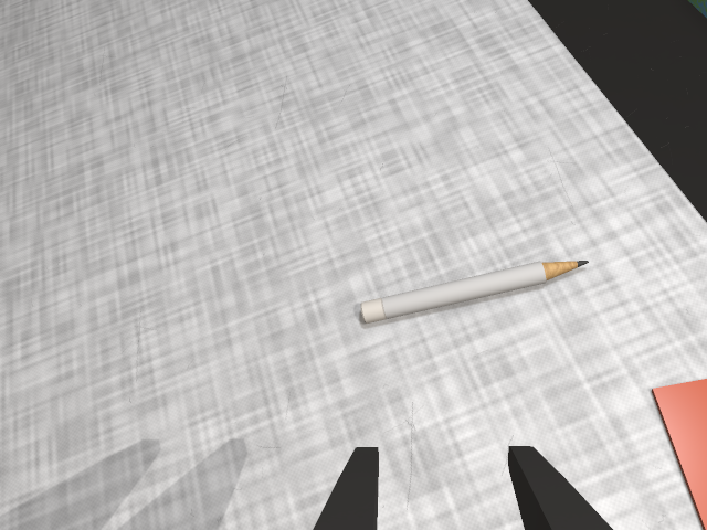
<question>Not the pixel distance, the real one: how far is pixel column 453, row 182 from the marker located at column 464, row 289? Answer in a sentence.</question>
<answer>In the real scene, pixel column 453, row 182 and the marker located at column 464, row 289 are separated by 9.5 centimetres, point to point.</answer>
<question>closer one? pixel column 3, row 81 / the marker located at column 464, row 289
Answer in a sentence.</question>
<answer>Pixel column 3, row 81 and the marker located at column 464, row 289 differ in depth, and the closer of them is the marker located at column 464, row 289.</answer>
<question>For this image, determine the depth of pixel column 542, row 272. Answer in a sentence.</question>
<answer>In this image, the depth of pixel column 542, row 272 is roughly 37.1 centimetres.</answer>
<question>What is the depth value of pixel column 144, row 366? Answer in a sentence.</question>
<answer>In this image, the depth of pixel column 144, row 366 is roughly 41.8 centimetres.</answer>
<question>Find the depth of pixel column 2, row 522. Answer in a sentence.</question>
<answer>The z-distance from the camera to pixel column 2, row 522 is 38.5 centimetres.</answer>
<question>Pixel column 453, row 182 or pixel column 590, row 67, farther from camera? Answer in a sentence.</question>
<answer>Of pixel column 453, row 182 and pixel column 590, row 67, the camera is farther from pixel column 590, row 67.</answer>
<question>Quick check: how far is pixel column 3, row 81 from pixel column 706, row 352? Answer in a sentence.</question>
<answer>Pixel column 3, row 81 and pixel column 706, row 352 sit about 65.3 centimetres from each other.</answer>
